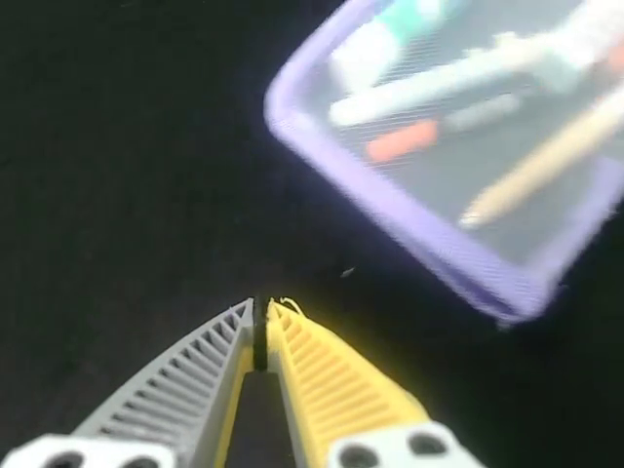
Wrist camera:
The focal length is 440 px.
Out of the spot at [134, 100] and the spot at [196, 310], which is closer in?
Going with the spot at [196, 310].
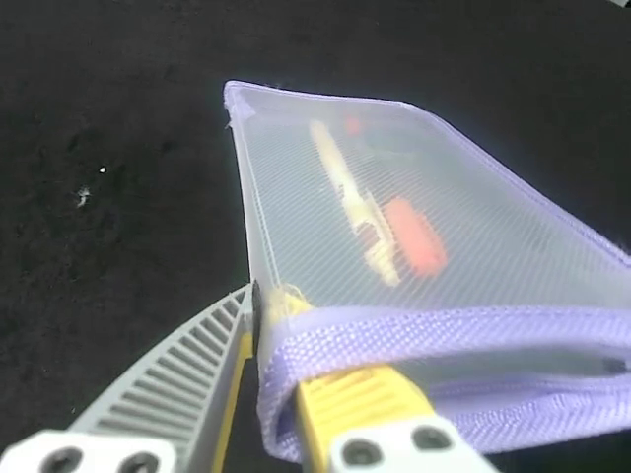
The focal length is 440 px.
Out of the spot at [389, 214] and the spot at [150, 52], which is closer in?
Going with the spot at [389, 214].
